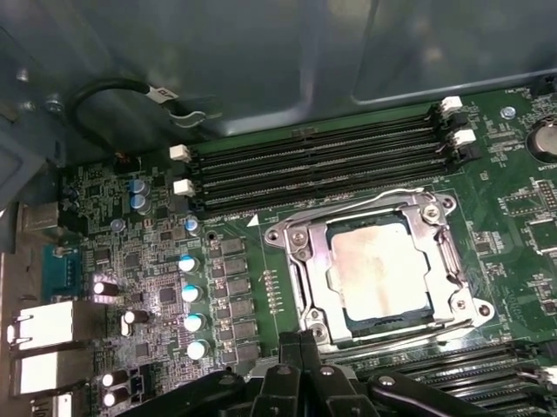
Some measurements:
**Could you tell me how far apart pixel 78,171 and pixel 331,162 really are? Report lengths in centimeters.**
14.4 cm.

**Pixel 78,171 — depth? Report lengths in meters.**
0.197 m.

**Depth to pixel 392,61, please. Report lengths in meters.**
0.166 m.

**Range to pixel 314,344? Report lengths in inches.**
5.3 in.

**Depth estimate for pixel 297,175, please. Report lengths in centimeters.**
18.8 cm.

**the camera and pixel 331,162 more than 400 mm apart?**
Nope.

